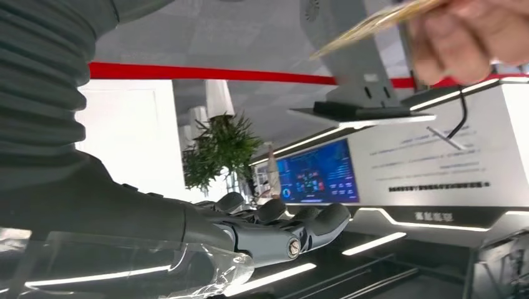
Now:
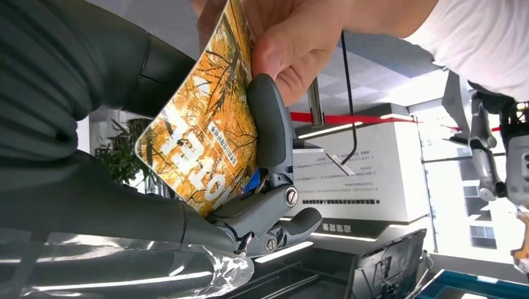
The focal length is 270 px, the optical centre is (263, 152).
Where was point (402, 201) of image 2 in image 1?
[522, 181]
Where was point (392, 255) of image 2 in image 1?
[524, 247]
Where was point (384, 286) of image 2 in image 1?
[516, 285]
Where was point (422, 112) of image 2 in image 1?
out of view
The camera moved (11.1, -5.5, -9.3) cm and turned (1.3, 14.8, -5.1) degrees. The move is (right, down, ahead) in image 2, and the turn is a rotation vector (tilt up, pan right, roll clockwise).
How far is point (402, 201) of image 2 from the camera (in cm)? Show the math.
Match in image 1: (522, 181)
Lens distortion: small
Corrected for the turn = (522, 181) rotated by (-1.3, -14.8, 5.1) degrees = (410, 198)
Shift in x = 410 − 402 = 8 px, too small to triangulate
Estimated depth ≈ 391.4 cm
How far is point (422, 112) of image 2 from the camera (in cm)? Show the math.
Match in image 1: out of view, so can't triangulate
Estimated depth ≈ 469.1 cm
